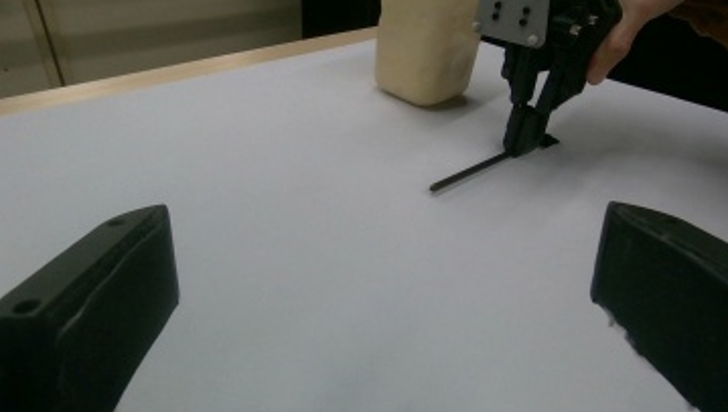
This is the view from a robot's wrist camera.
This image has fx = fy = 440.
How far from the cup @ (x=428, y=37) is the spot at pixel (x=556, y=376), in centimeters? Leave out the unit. 29.7
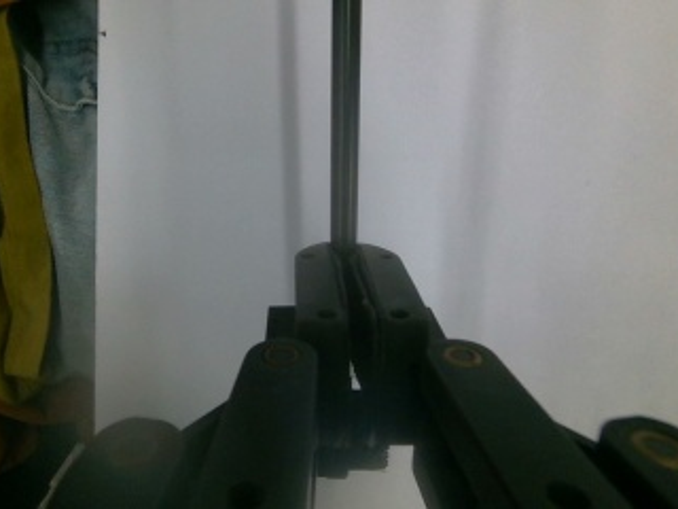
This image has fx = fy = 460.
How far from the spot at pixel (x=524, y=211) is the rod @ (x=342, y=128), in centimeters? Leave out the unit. 10.0
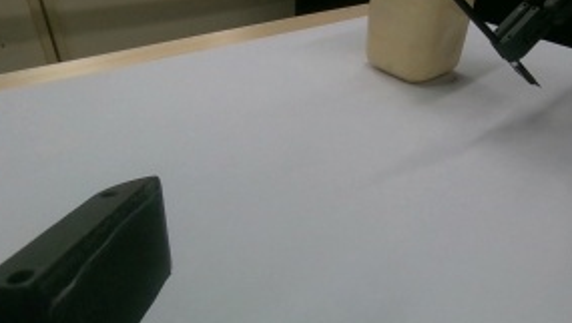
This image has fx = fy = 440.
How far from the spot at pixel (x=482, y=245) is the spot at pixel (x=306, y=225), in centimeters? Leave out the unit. 10.5
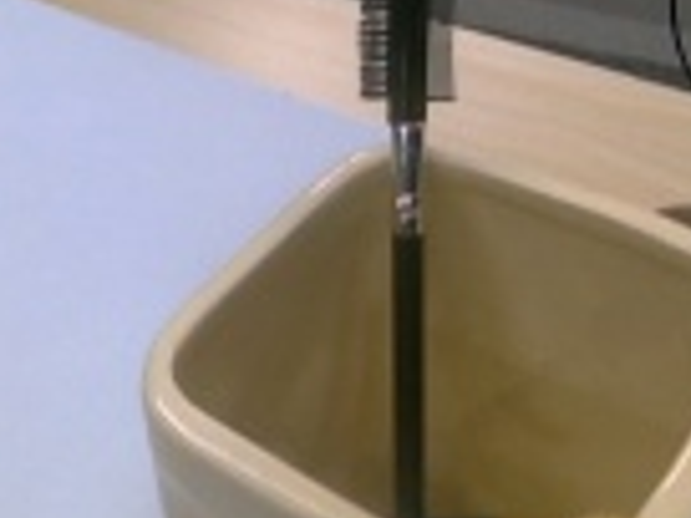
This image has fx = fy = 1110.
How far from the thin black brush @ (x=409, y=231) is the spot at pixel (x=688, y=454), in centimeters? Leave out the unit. 6.6
